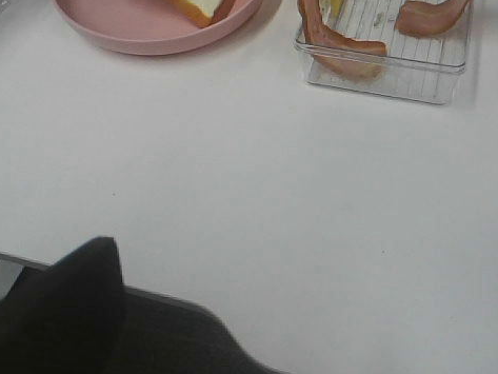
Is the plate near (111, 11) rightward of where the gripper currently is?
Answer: no
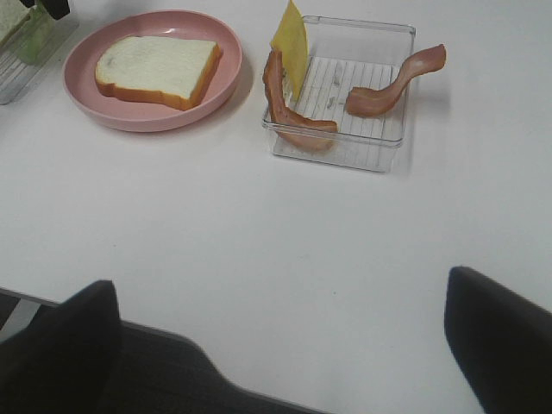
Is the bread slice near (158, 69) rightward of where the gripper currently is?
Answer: no
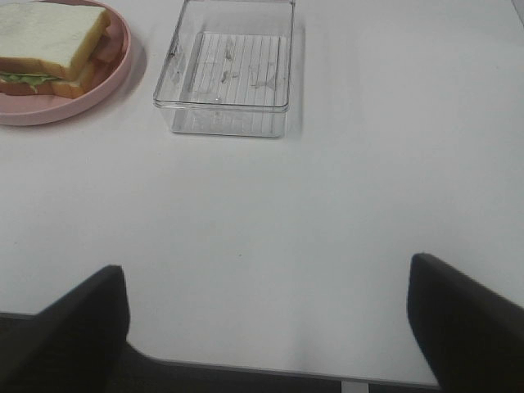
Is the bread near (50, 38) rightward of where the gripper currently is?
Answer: no
